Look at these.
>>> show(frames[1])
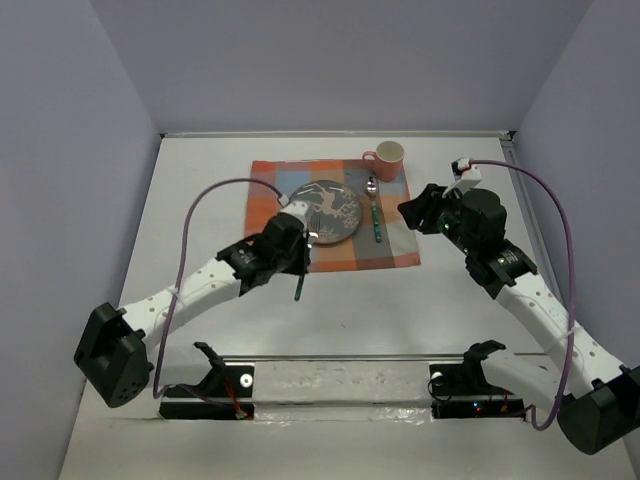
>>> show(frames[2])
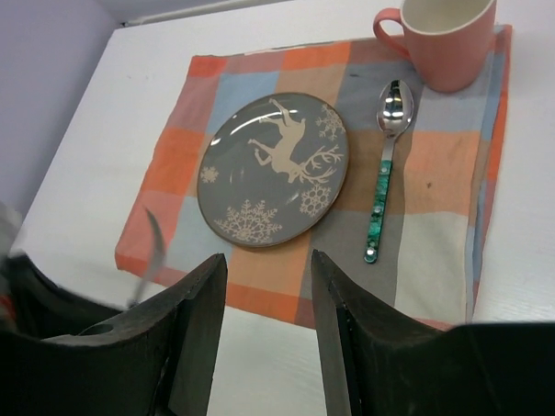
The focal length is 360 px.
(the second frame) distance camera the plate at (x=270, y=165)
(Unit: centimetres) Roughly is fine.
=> 47
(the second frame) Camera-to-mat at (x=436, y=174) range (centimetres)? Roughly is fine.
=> 37
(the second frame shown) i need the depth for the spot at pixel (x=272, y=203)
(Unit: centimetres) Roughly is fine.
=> 45
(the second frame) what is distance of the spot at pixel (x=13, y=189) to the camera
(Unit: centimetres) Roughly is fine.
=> 71
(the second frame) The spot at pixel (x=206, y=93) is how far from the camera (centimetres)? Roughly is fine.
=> 59
